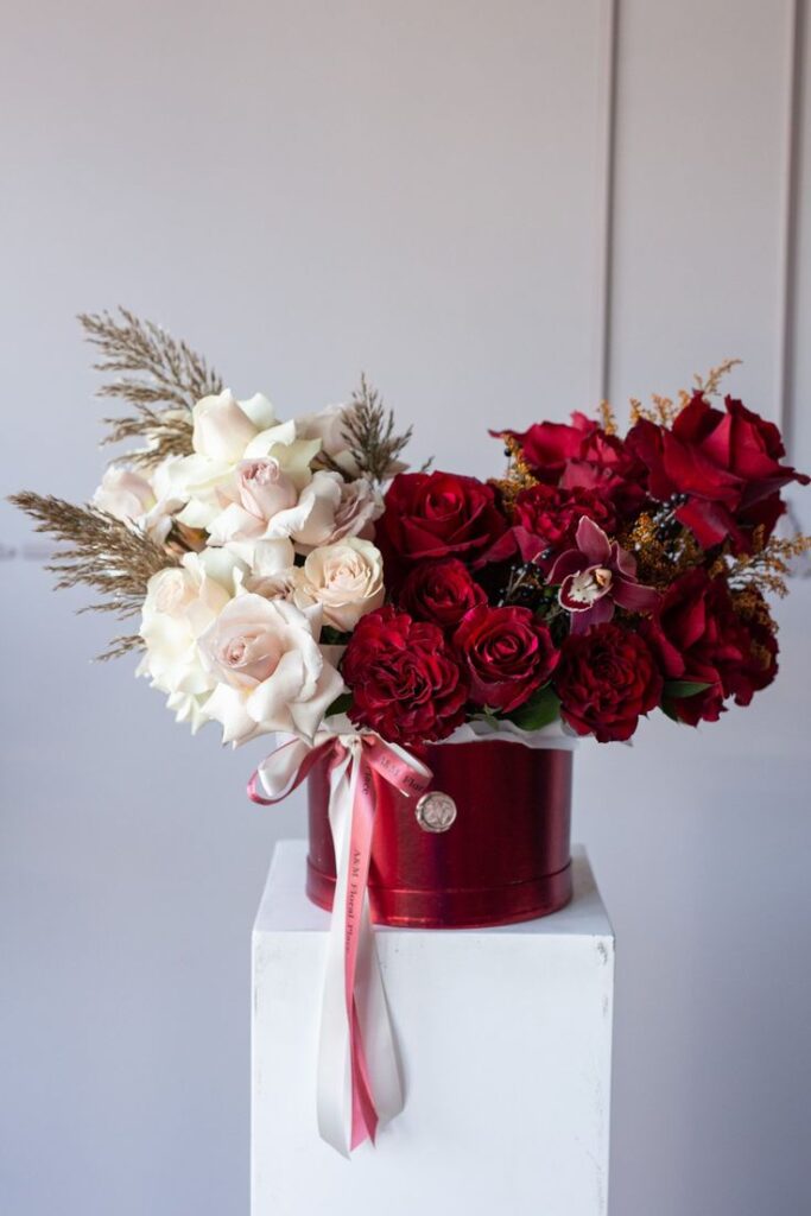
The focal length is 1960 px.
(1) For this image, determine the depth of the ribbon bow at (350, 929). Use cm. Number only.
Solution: 132.0
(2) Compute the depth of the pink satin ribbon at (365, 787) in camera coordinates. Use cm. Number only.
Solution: 133.8
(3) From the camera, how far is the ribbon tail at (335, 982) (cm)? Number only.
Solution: 132.9
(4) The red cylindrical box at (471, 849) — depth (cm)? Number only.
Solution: 134.5
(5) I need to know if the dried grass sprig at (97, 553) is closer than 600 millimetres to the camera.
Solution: No.
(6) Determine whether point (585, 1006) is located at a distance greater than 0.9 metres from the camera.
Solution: Yes.
